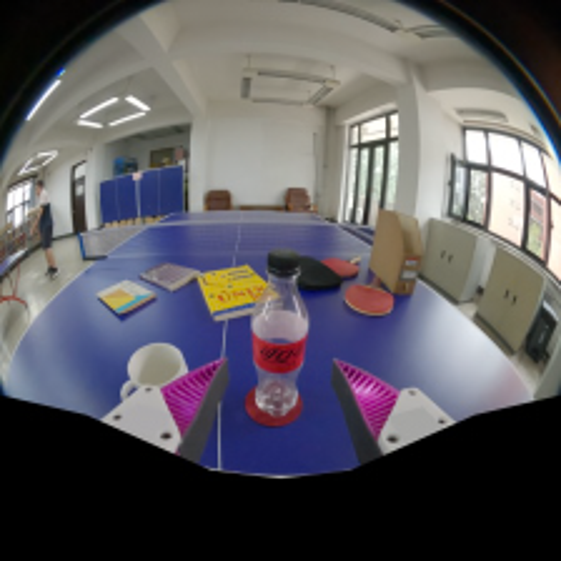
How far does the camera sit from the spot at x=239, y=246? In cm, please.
106.0
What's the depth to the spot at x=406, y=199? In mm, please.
2581
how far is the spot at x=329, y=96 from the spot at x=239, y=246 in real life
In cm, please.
551.8
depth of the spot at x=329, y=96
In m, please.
3.936
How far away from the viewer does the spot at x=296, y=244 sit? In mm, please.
1134
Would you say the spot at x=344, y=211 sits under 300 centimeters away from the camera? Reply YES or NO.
NO.
